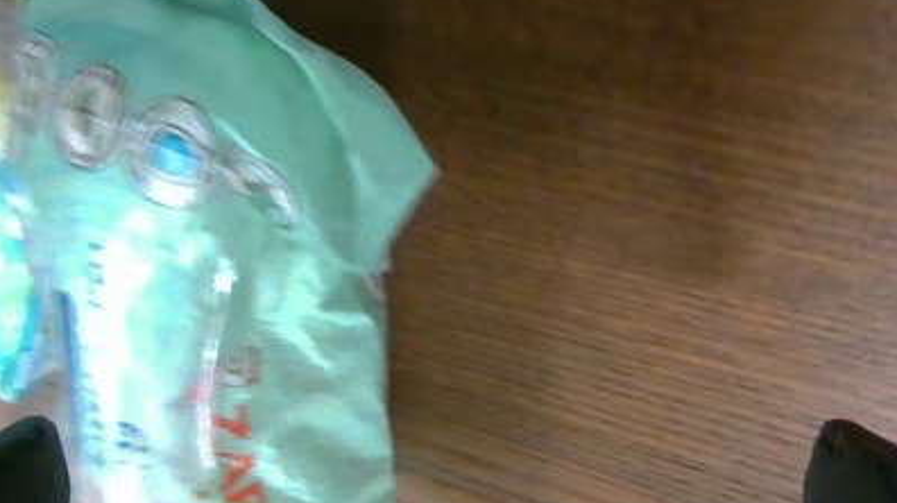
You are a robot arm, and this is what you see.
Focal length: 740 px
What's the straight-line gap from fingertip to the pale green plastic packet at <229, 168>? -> ~45 millimeters
